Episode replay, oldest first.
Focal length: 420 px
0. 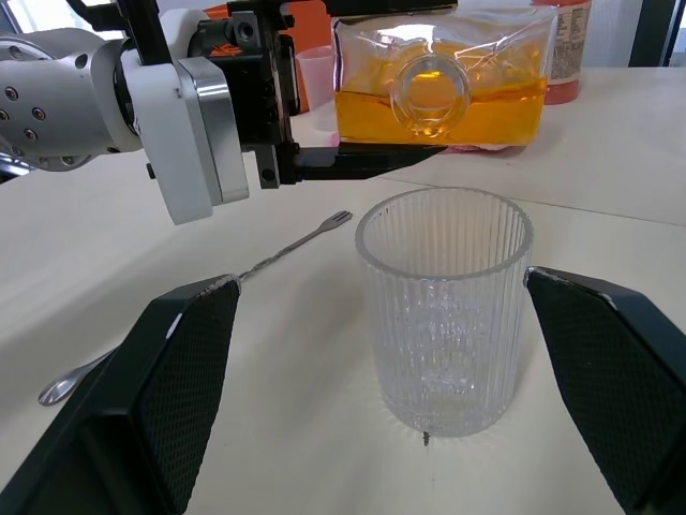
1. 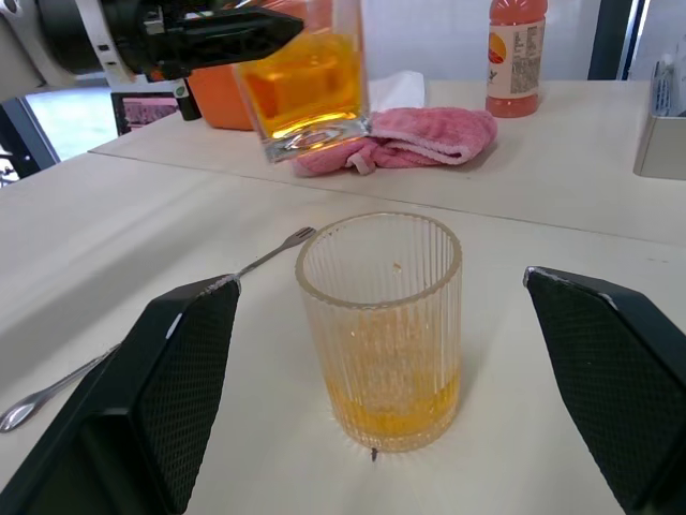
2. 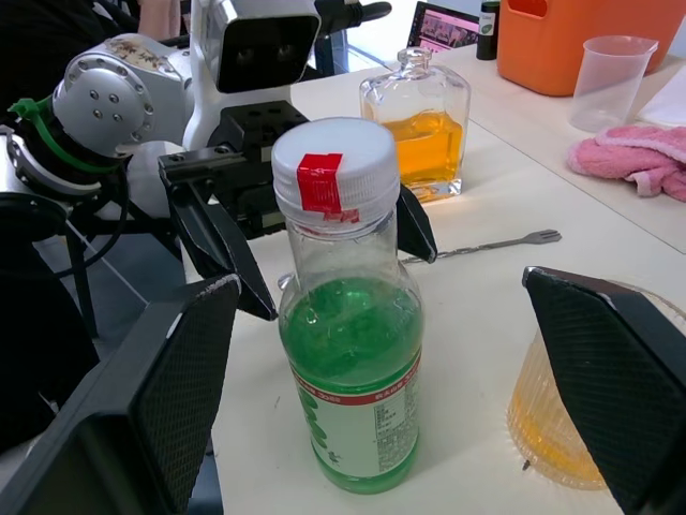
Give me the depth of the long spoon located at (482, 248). 375 mm
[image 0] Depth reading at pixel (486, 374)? 176 mm
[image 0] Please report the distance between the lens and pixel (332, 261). 321 mm
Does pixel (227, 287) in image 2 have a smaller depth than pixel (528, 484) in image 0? Yes
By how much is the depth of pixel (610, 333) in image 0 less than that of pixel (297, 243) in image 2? 66 mm
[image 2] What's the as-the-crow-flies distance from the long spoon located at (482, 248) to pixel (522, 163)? 163 mm
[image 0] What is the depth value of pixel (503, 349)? 173 mm
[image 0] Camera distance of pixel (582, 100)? 510 mm
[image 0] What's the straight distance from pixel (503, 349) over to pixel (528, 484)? 57 mm
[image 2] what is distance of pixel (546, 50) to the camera 565 mm
